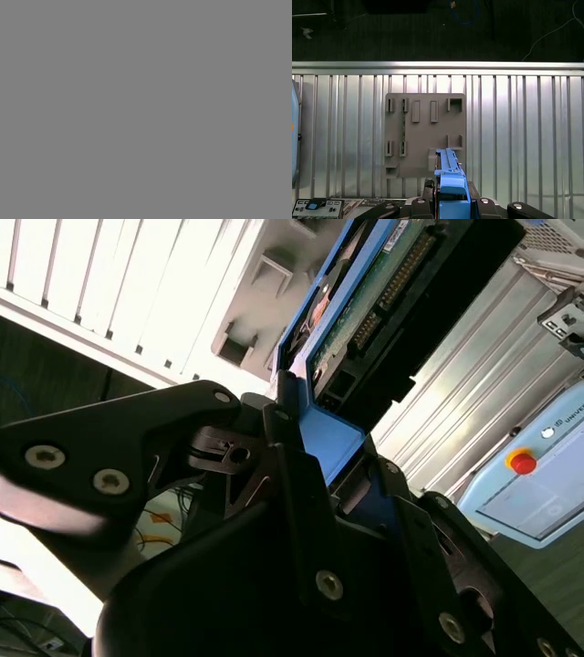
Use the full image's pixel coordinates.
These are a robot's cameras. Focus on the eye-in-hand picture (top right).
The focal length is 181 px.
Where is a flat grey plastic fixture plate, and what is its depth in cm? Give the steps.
Position in the image: (424, 118)
Edges: (424, 93), (424, 176)
Size in pixels = 176 - 93 = 83 px
True size ~ 21.3 cm
Distance from the camera = focal length * true size / size in pixels = 181 * 21.3 / 83 = 46.4 cm
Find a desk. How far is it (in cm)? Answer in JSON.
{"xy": [520, 136], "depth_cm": 47.4}
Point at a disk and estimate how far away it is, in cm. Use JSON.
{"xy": [449, 176], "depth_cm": 13.6}
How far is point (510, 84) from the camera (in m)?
0.480
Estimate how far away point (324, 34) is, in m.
1.279
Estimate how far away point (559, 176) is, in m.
0.471
